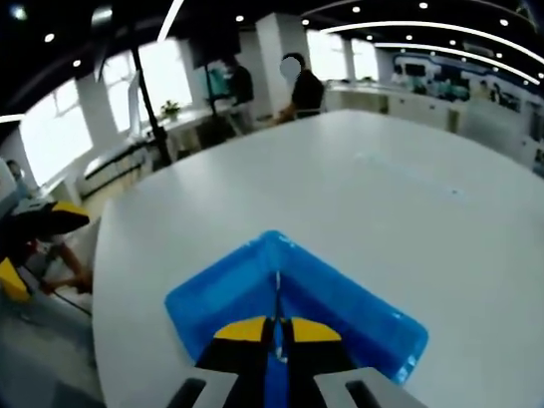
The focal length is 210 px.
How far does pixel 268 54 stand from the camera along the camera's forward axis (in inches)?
119.43

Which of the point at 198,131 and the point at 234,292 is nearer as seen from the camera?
the point at 234,292

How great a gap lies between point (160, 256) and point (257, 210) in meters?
0.165

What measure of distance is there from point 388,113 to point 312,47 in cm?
297.1

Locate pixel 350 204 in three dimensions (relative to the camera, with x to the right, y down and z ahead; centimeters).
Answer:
(11.9, 0.1, 30.7)

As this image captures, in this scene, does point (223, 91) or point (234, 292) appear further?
point (223, 91)

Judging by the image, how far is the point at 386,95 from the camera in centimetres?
207.0

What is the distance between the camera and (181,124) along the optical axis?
72.57 inches

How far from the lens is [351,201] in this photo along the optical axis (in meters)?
0.315

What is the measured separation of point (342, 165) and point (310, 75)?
1553mm

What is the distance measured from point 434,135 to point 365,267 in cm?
69.0

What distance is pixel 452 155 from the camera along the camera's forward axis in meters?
0.422

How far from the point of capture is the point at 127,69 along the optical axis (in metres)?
2.563

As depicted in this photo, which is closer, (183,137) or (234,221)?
(234,221)

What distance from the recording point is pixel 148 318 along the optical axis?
0.184 m

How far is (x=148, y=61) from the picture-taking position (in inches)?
106.71

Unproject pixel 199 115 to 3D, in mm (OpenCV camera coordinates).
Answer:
(-799, -988, 2104)
